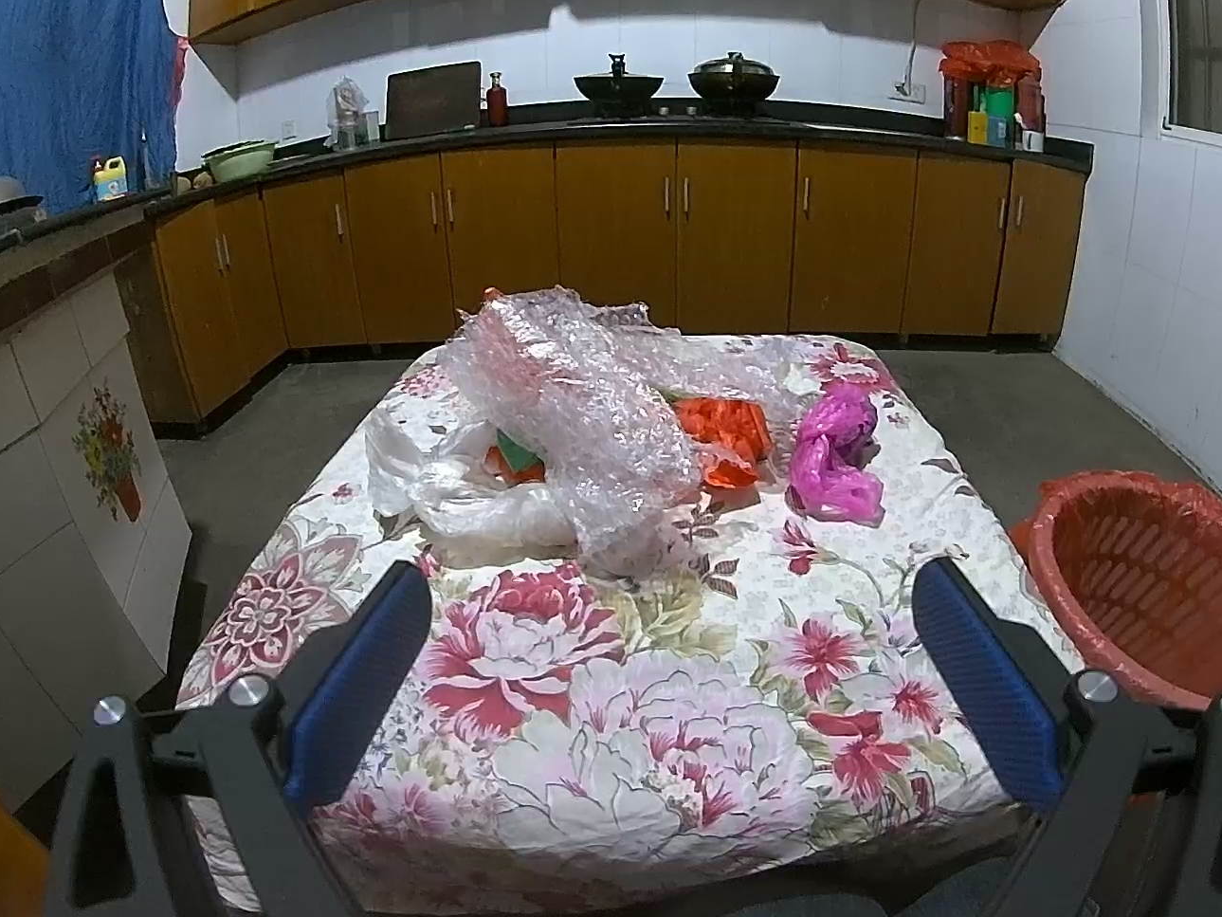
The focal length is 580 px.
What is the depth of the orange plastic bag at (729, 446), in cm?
44.3
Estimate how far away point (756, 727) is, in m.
0.25
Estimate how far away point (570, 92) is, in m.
2.05
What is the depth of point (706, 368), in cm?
44.9
